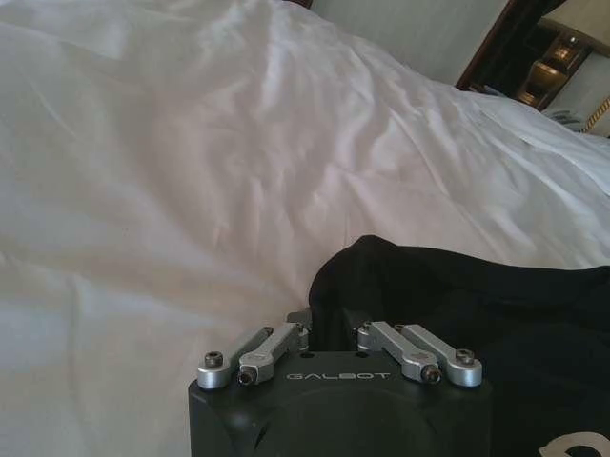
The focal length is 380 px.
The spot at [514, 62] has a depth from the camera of 315 centimeters.
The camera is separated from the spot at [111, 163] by 22 centimeters.
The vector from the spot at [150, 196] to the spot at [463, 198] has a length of 35 centimeters.
